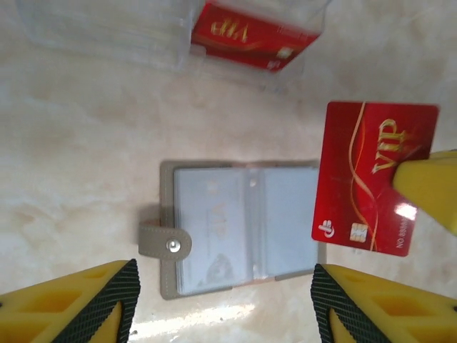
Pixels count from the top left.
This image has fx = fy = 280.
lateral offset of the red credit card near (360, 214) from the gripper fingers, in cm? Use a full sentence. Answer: Measured left/right from the fingertips, the red credit card near (360, 214) sits 7.7 cm right.
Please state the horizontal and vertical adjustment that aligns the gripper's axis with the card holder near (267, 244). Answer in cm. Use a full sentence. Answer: The sideways and vertical offset from the gripper's axis to the card holder near (267, 244) is 3.6 cm right and 9.0 cm down.
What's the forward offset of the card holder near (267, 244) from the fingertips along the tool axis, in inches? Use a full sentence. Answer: The forward offset of the card holder near (267, 244) from the gripper's fingertips along the tool axis is 4.8 in.
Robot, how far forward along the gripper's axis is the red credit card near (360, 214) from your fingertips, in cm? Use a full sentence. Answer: Moving straight along its axis, the tool tip reaches the level of the red credit card near (360, 214) after 6.5 cm.
